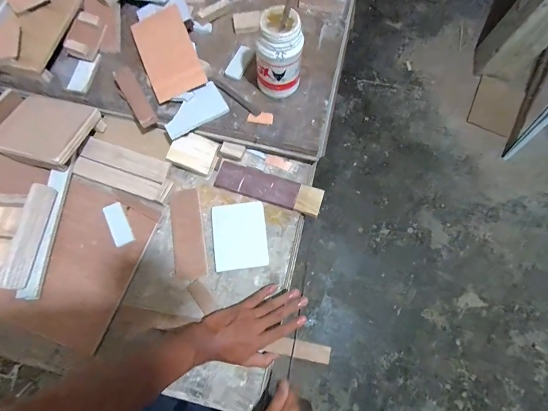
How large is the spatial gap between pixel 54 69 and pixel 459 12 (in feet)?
7.014

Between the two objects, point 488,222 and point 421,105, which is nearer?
point 488,222

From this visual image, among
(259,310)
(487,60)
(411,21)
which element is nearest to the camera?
(259,310)

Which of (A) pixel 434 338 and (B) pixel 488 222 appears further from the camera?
(B) pixel 488 222

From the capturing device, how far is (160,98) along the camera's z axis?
538 mm

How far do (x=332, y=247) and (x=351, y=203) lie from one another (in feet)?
0.778

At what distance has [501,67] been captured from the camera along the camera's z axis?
1543 millimetres

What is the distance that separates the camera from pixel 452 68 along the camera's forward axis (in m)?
1.629

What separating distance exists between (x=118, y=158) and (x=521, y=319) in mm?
1622

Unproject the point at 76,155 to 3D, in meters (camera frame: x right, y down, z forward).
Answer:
(-0.360, -0.092, 0.532)

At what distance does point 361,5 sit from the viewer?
1669 mm

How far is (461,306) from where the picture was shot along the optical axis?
4.121 ft

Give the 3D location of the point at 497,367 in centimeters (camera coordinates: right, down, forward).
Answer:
(90.2, 65.4, 117.4)

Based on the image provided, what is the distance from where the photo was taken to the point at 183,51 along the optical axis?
53.6cm

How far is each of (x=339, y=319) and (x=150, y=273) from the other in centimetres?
96.8

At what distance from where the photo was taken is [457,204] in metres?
1.399

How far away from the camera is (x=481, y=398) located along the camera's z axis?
1151 millimetres

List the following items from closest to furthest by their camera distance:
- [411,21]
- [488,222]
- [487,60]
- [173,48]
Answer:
[173,48] → [488,222] → [487,60] → [411,21]

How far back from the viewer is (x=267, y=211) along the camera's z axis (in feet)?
1.772

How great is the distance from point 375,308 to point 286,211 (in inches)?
36.90

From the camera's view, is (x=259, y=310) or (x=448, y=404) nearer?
(x=259, y=310)

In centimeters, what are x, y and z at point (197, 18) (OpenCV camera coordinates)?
(-15.4, -37.4, 58.3)

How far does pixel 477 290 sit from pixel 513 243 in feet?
0.959
